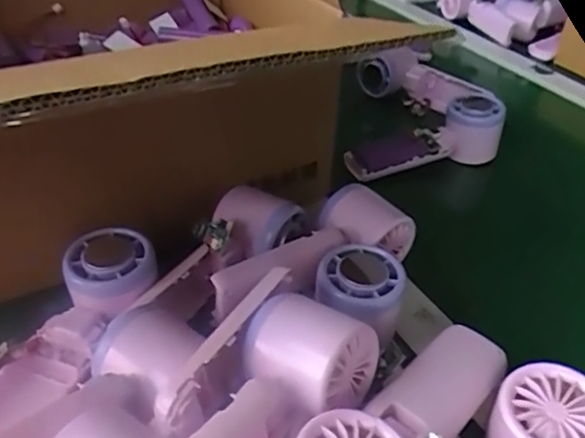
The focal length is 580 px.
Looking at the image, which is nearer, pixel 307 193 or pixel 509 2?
pixel 307 193

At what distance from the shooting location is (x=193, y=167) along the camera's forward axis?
400 millimetres

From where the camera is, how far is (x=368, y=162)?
0.527 m

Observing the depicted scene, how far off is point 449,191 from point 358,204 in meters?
0.233

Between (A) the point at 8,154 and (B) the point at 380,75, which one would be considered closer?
(A) the point at 8,154

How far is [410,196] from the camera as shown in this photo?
0.590m

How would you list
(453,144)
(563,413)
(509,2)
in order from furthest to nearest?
(509,2), (453,144), (563,413)

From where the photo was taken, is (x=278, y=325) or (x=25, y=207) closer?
(x=278, y=325)

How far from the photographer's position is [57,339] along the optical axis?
1.126 ft

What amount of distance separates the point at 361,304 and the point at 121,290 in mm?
145

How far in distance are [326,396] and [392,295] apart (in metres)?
0.094

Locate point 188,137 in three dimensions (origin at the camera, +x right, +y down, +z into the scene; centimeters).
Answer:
(-6.1, -4.8, 34.0)

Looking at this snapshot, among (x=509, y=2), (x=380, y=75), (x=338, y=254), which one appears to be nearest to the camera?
(x=338, y=254)

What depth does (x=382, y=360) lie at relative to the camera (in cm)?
32.7

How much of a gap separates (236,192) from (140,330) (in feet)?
0.452

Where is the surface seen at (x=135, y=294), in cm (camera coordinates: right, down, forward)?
(-9.5, 4.6, 35.1)

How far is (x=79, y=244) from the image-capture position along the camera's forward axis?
371 mm

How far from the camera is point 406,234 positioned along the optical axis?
0.423 metres

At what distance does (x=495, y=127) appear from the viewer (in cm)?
56.9

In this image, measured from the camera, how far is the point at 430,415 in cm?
30.1

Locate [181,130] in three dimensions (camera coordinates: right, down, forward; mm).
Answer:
(-62, -49, 322)

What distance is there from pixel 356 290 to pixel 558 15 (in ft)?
2.406

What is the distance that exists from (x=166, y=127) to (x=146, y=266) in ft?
0.323
